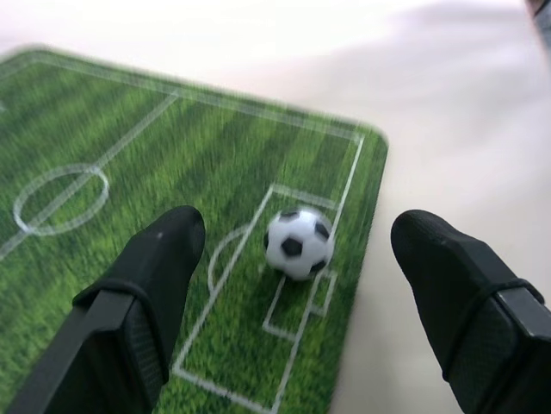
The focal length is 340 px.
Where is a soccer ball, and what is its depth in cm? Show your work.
Position in the image: (299, 245)
Endpoints: (293, 210), (304, 279)
Span in the image = √((304 - 293)² + (279 - 210)²) = 70 px
Actual span ≈ 2.5 cm
Distance from the camera = focal length · actual span / span in the image = 340 · 2.5 / 70 = 12.1 cm
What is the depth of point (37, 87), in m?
0.215
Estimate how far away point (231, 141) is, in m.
0.180
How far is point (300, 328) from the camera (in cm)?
11.2
